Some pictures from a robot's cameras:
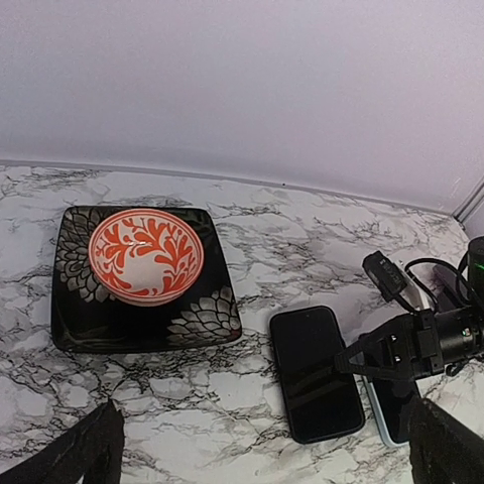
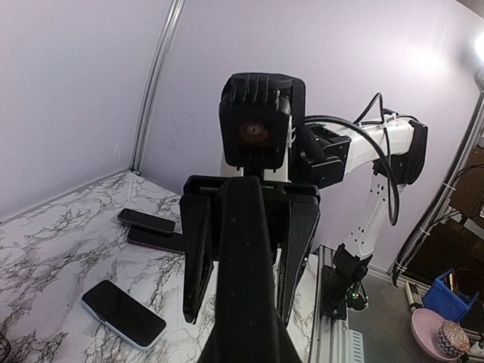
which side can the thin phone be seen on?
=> Left
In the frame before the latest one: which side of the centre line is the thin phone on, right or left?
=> Right
